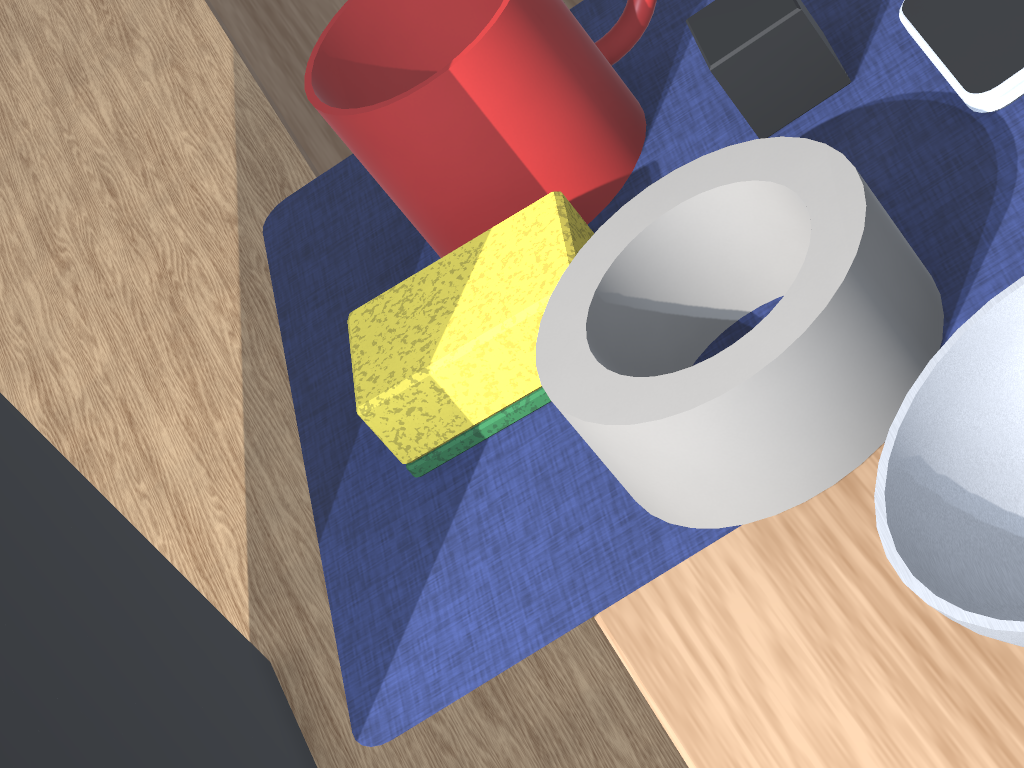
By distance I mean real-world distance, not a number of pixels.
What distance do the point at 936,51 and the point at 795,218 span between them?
9.5 centimetres

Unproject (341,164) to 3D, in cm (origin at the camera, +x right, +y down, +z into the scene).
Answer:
(-6.5, -8.4, 112.5)

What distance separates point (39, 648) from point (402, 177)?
0.816 m

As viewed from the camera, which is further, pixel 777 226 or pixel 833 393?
pixel 777 226

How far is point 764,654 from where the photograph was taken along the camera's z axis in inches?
31.97

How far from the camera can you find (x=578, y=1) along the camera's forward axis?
1.107 meters

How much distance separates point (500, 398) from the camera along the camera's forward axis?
0.942 m

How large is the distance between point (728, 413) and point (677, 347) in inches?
3.64

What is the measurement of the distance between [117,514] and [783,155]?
1.384 metres

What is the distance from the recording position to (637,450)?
842mm

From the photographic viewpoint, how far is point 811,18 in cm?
97.9

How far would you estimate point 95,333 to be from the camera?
2.834 m

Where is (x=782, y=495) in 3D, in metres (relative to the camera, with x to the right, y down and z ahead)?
(0.077, 0.032, 0.843)

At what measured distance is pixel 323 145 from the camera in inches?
45.04

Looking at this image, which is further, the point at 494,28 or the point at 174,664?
the point at 174,664

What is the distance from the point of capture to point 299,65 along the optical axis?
1200mm

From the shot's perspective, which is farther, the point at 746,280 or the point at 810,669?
the point at 746,280

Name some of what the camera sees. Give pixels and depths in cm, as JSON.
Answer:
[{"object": "cube", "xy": [768, 59], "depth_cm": 95.9}, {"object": "sponge", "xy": [463, 338], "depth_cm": 93.3}]
